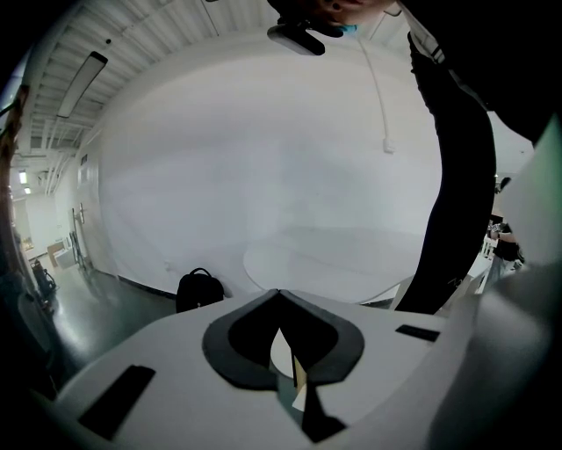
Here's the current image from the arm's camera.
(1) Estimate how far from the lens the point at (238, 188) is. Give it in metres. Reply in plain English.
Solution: The point at (238, 188) is at a depth of 0.684 metres.
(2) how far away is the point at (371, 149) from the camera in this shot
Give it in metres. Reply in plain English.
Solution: The estimated depth of the point at (371, 149) from the camera is 0.588 metres.
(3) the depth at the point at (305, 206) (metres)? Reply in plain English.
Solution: Relative to the camera, the point at (305, 206) sits at a depth of 0.674 metres.
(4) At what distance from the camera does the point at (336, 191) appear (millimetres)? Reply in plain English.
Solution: In this image, the depth of the point at (336, 191) is roughly 646 millimetres.
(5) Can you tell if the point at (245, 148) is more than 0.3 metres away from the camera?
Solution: yes
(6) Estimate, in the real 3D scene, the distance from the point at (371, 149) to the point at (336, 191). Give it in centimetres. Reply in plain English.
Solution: The estimated distance from the point at (336, 191) to the point at (371, 149) is 32.0 centimetres.
